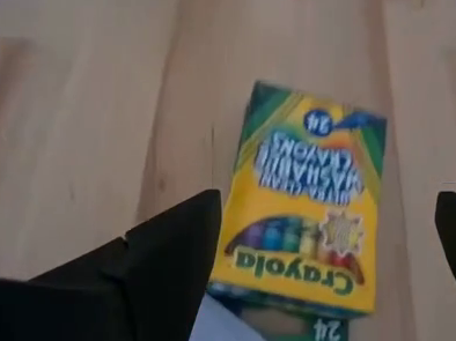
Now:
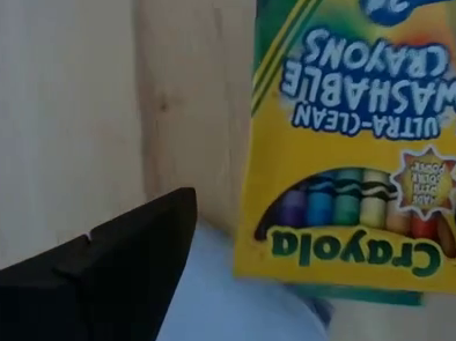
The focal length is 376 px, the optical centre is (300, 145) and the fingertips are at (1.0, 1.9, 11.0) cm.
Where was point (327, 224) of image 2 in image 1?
[276, 249]
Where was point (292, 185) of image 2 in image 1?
[255, 222]
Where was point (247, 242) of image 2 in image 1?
[219, 255]
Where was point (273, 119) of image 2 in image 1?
[248, 179]
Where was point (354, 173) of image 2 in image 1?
[296, 220]
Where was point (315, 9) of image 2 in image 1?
[279, 123]
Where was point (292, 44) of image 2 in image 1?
[264, 138]
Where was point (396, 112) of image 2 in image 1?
[323, 185]
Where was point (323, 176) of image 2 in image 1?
[276, 218]
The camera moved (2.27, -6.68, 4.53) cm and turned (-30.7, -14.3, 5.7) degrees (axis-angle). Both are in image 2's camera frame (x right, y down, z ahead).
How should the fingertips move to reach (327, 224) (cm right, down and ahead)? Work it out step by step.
Match in image 1: (276, 249)
Lens distortion: small
Without the rotation = (276, 249) rotated by (30.7, 14.3, -5.7) degrees = (373, 39)
Parallax in y = 39 − 224 = -185 px
Pixels from centre = 39 − 145 = -106 px
Depth = (focal length × move down − pixels from centre × move ahead) / parallax = (376 × (-6.68) − (-106) × 4.53) / (-185) = (-2511.68 − (-480.18)) / (-185) = -2031.5 / (-185) = 11.0 cm
Right of the camera = (x − centre x) × depth / focal length = (327 − 300) × 11.0 / 376 = 0.8 cm
Down from the camera = (y − centre y) × depth / focal length = (224 − 145) × 11.0 / 376 = 2.3 cm
Offset = (right, down, depth) − fingertips = (0.8, 2.3, 11.0) − (1.0, 1.9, 11.0) = (-0.2, 0.4, 0.0) cm
Between the fingers? yes
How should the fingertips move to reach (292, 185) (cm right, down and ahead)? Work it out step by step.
Match in image 1: (255, 222)
Lens distortion: small
Without the rotation = (255, 222) rotated by (30.7, 14.3, -5.7) degrees = (349, 13)
Parallax in y = 13 − 185 = -172 px
Pixels from centre = 13 − 145 = -132 px
Depth = (focal length × move down − pixels from centre × move ahead) / parallax = (376 × (-6.68) − (-132) × 4.53) / (-172) = (-2511.68 − (-597.96)) / (-172) = -1913.72 / (-172) = 11.1 cm
Right of the camera = (x − centre x) × depth / focal length = (292 − 300) × 11.1 / 376 = -0.2 cm
Down from the camera = (y − centre y) × depth / focal length = (185 − 145) × 11.1 / 376 = 1.2 cm
Offset = (right, down, depth) − fingertips = (-0.2, 1.2, 11.1) − (1.0, 1.9, 11.0) = (-1.2, -0.7, 0.1) cm
Between the fingers? yes
